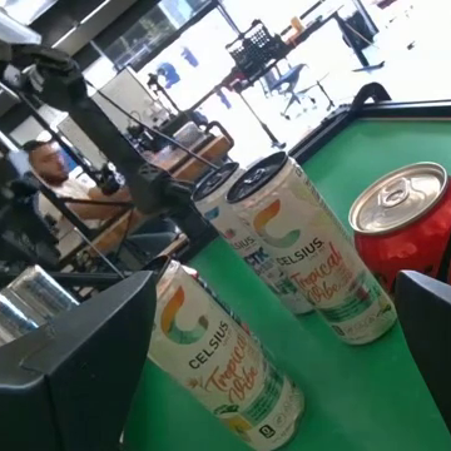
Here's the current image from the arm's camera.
Q: Which of the white can at <206, 350> or the red cola can at <420, 224> would a right-to-left scan of the image pass over first?
A: the red cola can
B: the white can
A: A
Q: Which way would you flick the white can at <206, 350>, right or left from the camera's view, to shrink its gap to the red cola can at <420, 224>?
A: left
B: right
A: B
